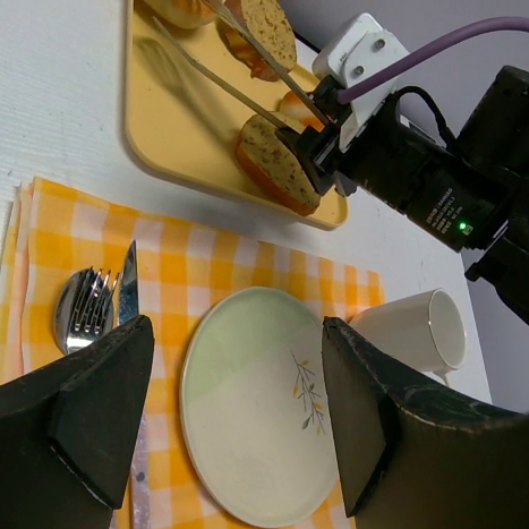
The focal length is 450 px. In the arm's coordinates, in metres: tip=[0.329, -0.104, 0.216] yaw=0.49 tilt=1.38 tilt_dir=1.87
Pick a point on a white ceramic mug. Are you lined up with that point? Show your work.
White ceramic mug: at (417, 329)
Spot straight below the gripper: (34, 393)
Offset right in the picture ≈ 0.316 m
Offset up in the picture ≈ 0.084 m
Picture right, in the arm's axes = (cos(yaw), sin(yaw)) = (cos(0.49), sin(0.49)) = (0.882, 0.471)
Picture up, in the arm's axes = (-sin(yaw), cos(yaw)) = (-0.471, 0.882)
Move = offset right × picture right + offset up × picture up = 0.316 × (0.882, 0.471) + 0.084 × (-0.471, 0.882) = (0.239, 0.223) m
Goal = tip + move = (0.329, -0.104) + (0.239, 0.223) = (0.568, 0.119) m
Distance to move = √(0.239² + 0.223²) = 0.327 m
Lined up (within 0.02 m)? 0.327 ≥ 0.02, so no
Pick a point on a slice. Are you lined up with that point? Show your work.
Slice: at (264, 158)
Spot straight below the gripper: (34, 393)
Offset right in the picture ≈ 0.166 m
Offset up in the picture ≈ 0.249 m
Picture right, in the arm's axes = (cos(yaw), sin(yaw)) = (cos(0.49), sin(0.49)) = (0.882, 0.471)
Picture up, in the arm's axes = (-sin(yaw), cos(yaw)) = (-0.471, 0.882)
Move = offset right × picture right + offset up × picture up = 0.166 × (0.882, 0.471) + 0.249 × (-0.471, 0.882) = (0.029, 0.298) m
Goal = tip + move = (0.329, -0.104) + (0.029, 0.298) = (0.358, 0.194) m
Distance to move = √(0.029² + 0.298²) = 0.299 m
Lined up (within 0.02 m)? 0.299 ≥ 0.02, so no
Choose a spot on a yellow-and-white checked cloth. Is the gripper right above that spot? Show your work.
Yellow-and-white checked cloth: at (65, 231)
Spot straight below the gripper: (34, 393)
Offset right in the picture ≈ -0.003 m
Offset up in the picture ≈ 0.111 m
Picture right, in the arm's axes = (cos(yaw), sin(yaw)) = (cos(0.49), sin(0.49)) = (0.882, 0.471)
Picture up, in the arm's axes = (-sin(yaw), cos(yaw)) = (-0.471, 0.882)
Move = offset right × picture right + offset up × picture up = -0.003 × (0.882, 0.471) + 0.111 × (-0.471, 0.882) = (-0.055, 0.096) m
Goal = tip + move = (0.329, -0.104) + (-0.055, 0.096) = (0.274, -0.008) m
Distance to move = √((-0.055)² + 0.096²) = 0.111 m
Lined up (within 0.02 m)? 0.111 ≥ 0.02, so no
